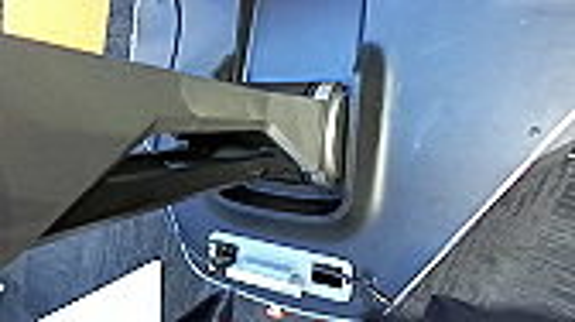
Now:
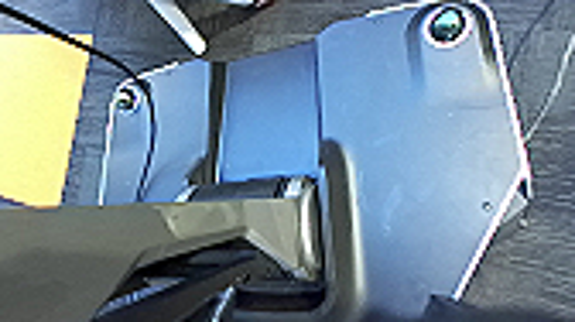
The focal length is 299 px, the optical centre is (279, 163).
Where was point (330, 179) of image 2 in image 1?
[364, 88]
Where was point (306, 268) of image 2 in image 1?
[325, 174]
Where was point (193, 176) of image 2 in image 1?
[220, 73]
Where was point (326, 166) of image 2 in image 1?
[363, 73]
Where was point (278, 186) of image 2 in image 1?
[306, 90]
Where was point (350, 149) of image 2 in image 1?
[393, 56]
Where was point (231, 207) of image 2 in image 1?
[253, 97]
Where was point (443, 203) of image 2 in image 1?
[485, 125]
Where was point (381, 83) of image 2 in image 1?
out of view
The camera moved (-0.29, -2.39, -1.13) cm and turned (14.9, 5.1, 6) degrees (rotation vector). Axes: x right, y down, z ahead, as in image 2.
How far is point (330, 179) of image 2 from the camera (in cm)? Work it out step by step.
Same point in image 1: (364, 88)
Lens distortion: small
Without the rotation = (364, 88) rotated by (-14.9, -5.1, -6) degrees = (330, 161)
Disparity in y = 161 - 179 = -18 px
Pixels from centre = 161 - 163 = -2 px
Depth = (focal length * move down - pixels from centre * move ahead) / disparity = (299 * (-2.39) - (-2) * (-1.13)) / (-18) = (-714.61 - 2.26) / (-18) = -716.87 / (-18) = 39.8 cm
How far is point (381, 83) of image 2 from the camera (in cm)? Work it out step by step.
Same point in image 1: out of view, so can't triangulate
Depth ≈ 41.1 cm
